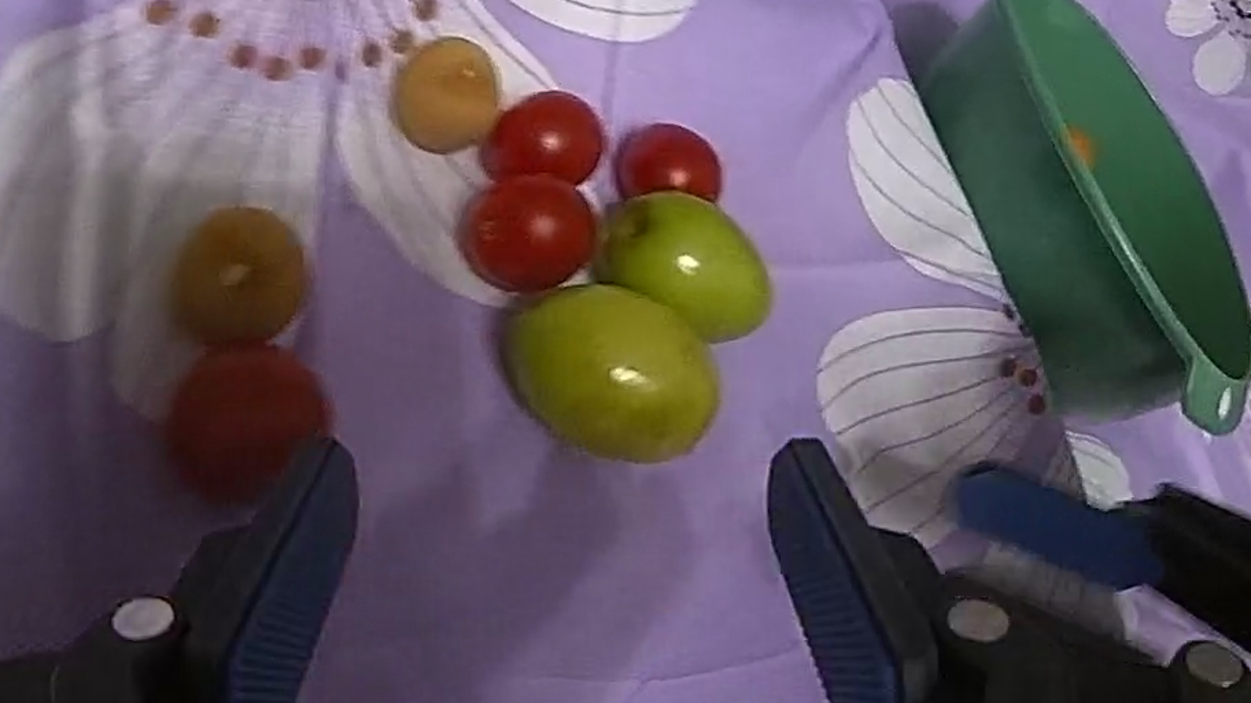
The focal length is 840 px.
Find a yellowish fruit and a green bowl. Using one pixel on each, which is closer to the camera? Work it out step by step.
Yellowish fruit: at (445, 91), depth: about 19.3 cm
Green bowl: at (1011, 129), depth: about 25.7 cm
Comparison: 19.3 < 25.7
Closer: yellowish fruit
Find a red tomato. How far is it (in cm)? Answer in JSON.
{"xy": [242, 420], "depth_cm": 13.1}
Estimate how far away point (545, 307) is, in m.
0.174
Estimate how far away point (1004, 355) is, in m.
0.248
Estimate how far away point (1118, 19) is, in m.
0.694
